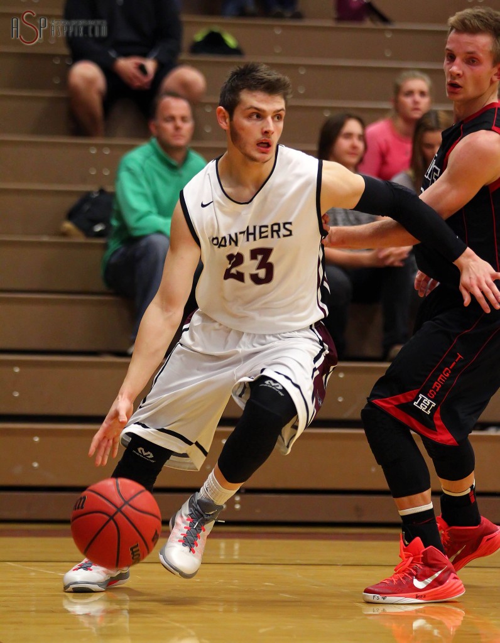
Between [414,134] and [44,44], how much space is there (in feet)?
17.1

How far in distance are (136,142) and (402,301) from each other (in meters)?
3.47

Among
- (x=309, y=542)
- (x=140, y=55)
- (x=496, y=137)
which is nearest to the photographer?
(x=496, y=137)

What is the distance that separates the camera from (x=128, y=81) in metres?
13.2

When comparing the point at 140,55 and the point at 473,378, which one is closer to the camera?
the point at 473,378

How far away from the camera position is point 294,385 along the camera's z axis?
244 inches

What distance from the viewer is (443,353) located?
6449 millimetres

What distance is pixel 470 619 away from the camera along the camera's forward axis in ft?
19.1

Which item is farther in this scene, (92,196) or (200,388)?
(92,196)

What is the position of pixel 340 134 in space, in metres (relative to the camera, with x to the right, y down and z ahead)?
(0.55, -1.12, 10.57)

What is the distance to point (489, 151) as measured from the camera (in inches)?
250

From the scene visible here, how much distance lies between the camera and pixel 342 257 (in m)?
10.3

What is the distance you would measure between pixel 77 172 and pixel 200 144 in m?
0.95

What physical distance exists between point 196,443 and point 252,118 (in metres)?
1.30

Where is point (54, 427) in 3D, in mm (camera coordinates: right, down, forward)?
(-1093, 596, 9836)

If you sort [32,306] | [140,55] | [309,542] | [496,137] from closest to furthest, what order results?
[496,137] → [309,542] → [32,306] → [140,55]

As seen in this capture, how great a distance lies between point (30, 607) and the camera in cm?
590

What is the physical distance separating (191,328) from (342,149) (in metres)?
3.83

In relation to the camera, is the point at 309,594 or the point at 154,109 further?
the point at 154,109

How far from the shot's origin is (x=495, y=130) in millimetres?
6445

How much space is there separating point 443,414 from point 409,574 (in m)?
0.61

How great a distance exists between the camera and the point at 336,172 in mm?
6656

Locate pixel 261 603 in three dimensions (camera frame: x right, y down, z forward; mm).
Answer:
(41, 991, 6160)
